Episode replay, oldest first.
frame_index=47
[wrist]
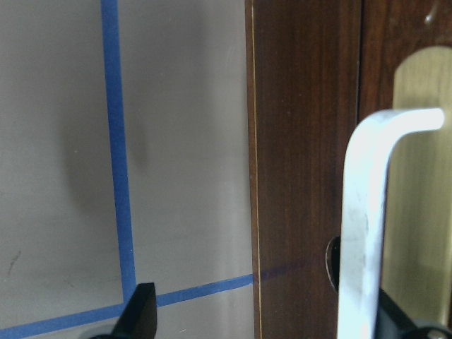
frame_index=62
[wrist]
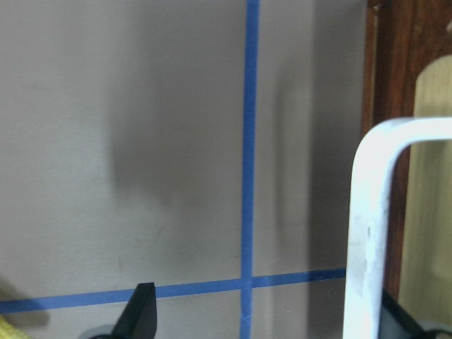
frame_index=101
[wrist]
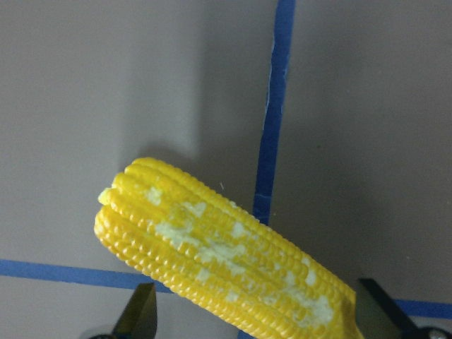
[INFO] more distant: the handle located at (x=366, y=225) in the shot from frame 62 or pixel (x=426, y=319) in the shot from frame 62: Pixel (x=426, y=319) in the shot from frame 62.
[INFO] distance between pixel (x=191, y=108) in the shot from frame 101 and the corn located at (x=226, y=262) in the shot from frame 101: 0.087 m.
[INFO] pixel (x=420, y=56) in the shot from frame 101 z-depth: 0.181 m.
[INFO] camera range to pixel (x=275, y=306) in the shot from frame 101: 0.148 m.
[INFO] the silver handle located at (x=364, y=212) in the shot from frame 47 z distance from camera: 0.106 m.
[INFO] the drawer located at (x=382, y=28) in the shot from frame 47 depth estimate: 0.145 m.
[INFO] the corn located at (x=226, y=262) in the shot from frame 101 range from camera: 0.146 m.
